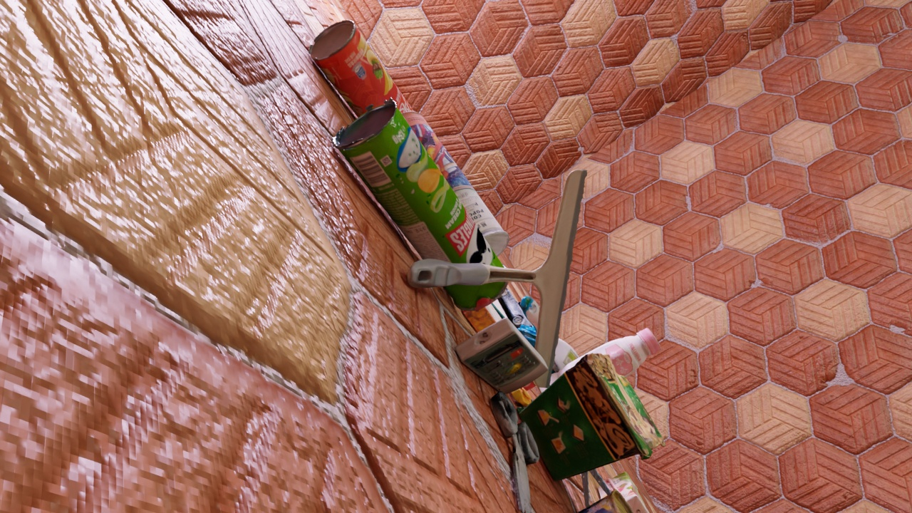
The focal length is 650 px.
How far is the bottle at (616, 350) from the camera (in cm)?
103.8
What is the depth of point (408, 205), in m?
0.625
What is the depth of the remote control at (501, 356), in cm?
62.5
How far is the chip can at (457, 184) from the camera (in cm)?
81.8
